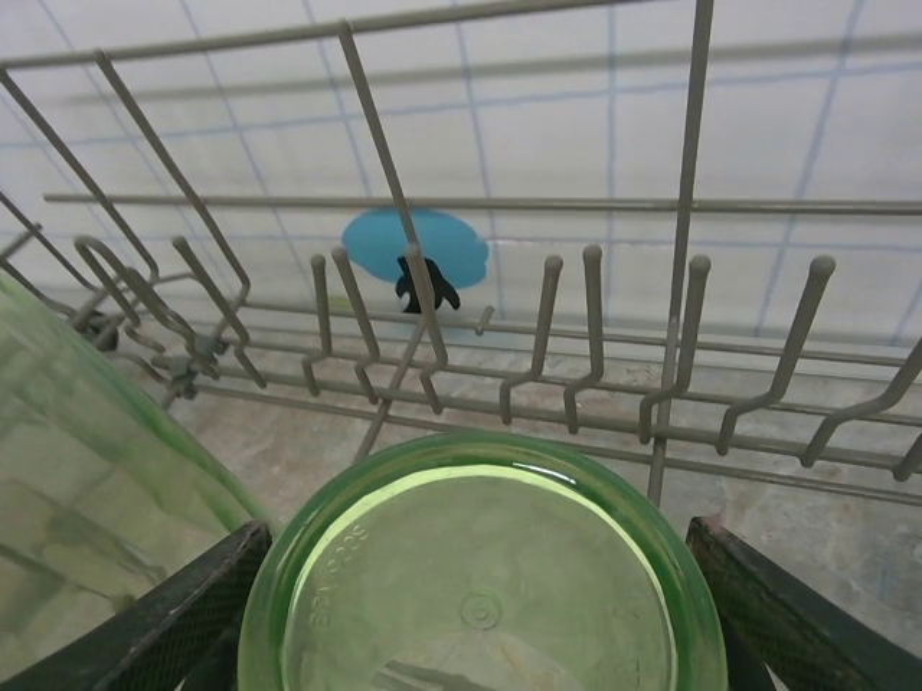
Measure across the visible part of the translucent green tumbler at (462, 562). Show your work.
True size ≈ 5.7 cm
Endpoints: (267, 562), (693, 562)
Apparent size = 693 − 267 = 426 px
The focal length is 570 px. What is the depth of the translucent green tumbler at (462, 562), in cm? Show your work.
Depth = focal length × true size ÷ apparent size = 570 × 5.7 ÷ 426 = 7.6 cm
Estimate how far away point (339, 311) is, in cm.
33.2
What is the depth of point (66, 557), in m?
0.10
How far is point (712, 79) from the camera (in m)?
0.21
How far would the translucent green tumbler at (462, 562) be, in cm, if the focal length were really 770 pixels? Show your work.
Depth = focal length × true size ÷ apparent size = 770 × 5.7 ÷ 426 = 10.3 cm
